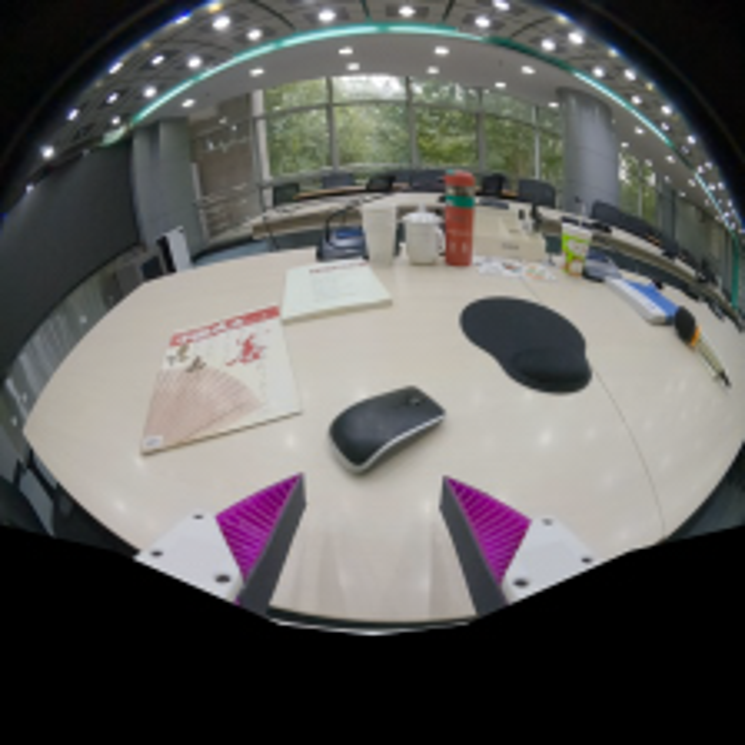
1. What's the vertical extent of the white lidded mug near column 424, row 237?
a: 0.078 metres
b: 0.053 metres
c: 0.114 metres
c
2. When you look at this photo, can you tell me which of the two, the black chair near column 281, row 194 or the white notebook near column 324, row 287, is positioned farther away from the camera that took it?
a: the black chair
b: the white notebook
a
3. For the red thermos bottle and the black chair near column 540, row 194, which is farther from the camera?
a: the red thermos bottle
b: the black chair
b
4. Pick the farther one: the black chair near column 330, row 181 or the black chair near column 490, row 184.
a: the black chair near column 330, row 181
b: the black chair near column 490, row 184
a
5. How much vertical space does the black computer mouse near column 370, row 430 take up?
0.026 metres
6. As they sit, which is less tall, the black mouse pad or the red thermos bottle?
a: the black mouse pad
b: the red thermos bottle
a
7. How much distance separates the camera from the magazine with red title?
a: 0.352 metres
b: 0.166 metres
a
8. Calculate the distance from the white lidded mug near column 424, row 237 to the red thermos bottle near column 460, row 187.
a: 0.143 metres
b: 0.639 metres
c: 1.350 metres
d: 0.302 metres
a
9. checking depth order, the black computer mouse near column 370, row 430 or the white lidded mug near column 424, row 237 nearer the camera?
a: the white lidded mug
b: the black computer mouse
b
